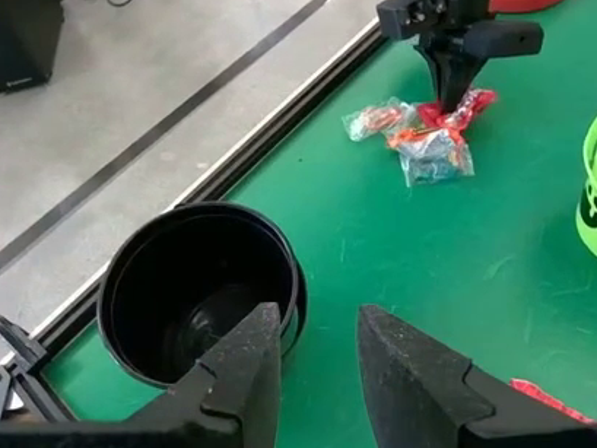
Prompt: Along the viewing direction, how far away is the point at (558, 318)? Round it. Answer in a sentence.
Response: Looking through the camera, the point at (558, 318) is about 40 cm away.

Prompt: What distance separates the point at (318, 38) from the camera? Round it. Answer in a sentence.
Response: The depth of the point at (318, 38) is 203 cm.

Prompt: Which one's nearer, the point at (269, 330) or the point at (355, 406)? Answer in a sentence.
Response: Comparing the point at (269, 330) and the point at (355, 406), the smaller distance from the camera belongs to the point at (269, 330).

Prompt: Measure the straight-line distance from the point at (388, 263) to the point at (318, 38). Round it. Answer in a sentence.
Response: The point at (388, 263) and the point at (318, 38) are 178 cm apart.

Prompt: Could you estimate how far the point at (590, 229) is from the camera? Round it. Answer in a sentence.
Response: Measured from the camera, the point at (590, 229) is 41 cm away.

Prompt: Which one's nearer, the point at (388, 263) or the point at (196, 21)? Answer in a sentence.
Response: When the point at (388, 263) and the point at (196, 21) are compared by distance to the camera, the closer is the point at (388, 263).

